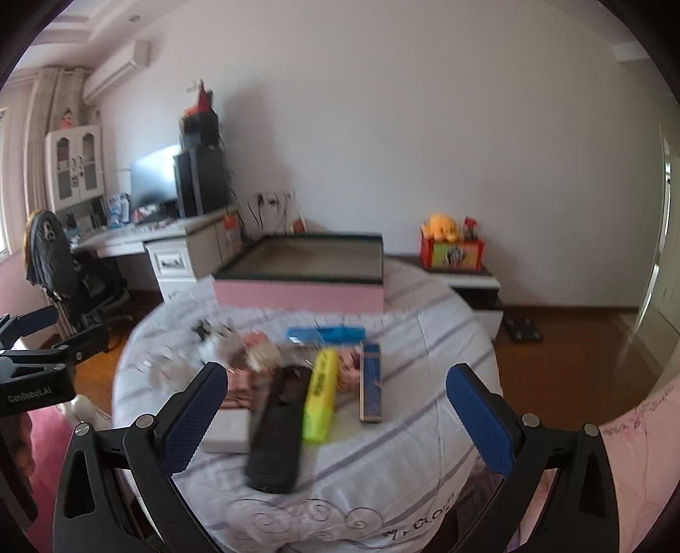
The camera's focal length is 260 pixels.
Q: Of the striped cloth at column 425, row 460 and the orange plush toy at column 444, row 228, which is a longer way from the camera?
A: the orange plush toy
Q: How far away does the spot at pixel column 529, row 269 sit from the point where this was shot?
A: 142.0 cm
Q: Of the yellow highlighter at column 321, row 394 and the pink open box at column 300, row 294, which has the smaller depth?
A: the yellow highlighter
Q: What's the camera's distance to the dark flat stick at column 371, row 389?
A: 22.9 cm
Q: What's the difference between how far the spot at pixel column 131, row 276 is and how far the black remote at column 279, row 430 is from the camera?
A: 172.4 cm
